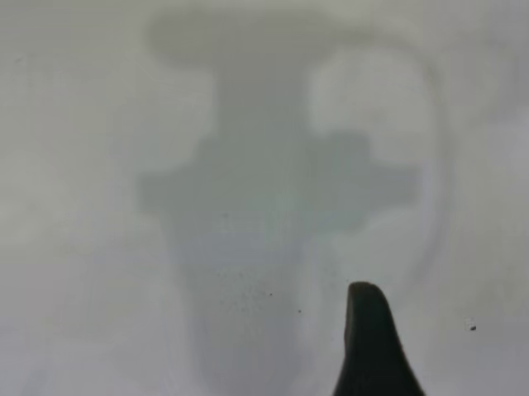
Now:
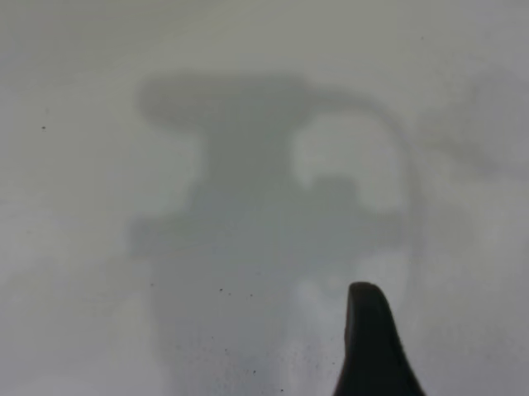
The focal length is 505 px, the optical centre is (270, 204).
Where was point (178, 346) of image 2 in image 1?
[191, 273]
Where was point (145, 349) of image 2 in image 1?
[159, 277]
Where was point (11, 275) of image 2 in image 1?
[16, 211]
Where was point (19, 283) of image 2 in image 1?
[25, 218]
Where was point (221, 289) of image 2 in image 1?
[230, 215]
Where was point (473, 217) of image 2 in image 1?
[493, 123]
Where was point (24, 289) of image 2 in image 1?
[31, 224]
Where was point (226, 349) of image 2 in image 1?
[239, 274]
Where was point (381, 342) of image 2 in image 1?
on the gripper
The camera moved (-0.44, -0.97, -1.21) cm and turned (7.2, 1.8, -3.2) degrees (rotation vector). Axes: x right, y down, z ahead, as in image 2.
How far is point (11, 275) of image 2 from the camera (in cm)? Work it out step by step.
In image 1: (16, 211)
Lens distortion: small
Corrected for the turn = (16, 211) rotated by (-7.2, -1.8, 3.2) degrees = (-8, 260)
Disparity in x = -8 - 11 = -19 px
Pixels from centre = -8 - 270 = -278 px
Depth = (focal length * move right - pixels from centre * move ahead) / disparity = (505 * (-0.44) - (-278) * (-1.21)) / (-19) = (-222.2 - 336.38) / (-19) = -558.58 / (-19) = 29.4 cm
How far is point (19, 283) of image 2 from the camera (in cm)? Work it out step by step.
In image 1: (25, 218)
Lens distortion: small
Corrected for the turn = (25, 218) rotated by (-7.2, -1.8, 3.2) degrees = (0, 268)
Disparity in x = 0 - 19 = -19 px
Pixels from centre = 0 - 270 = -270 px
Depth = (focal length * move right - pixels from centre * move ahead) / disparity = (505 * (-0.44) - (-270) * (-1.21)) / (-19) = (-222.2 - 326.7) / (-19) = -548.9 / (-19) = 28.9 cm
